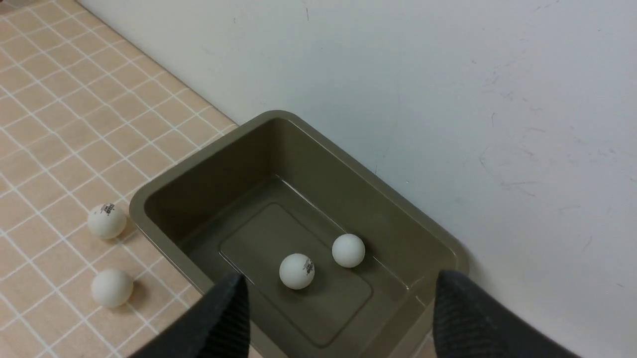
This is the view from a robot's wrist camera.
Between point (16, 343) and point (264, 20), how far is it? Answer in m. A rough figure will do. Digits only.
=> 0.42
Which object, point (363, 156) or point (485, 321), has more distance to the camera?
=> point (363, 156)
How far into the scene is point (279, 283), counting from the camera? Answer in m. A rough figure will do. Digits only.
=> 0.53
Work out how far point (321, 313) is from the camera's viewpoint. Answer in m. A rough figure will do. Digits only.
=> 0.51
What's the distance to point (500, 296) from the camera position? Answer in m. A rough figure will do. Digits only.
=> 0.52
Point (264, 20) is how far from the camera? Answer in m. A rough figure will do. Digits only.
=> 0.50
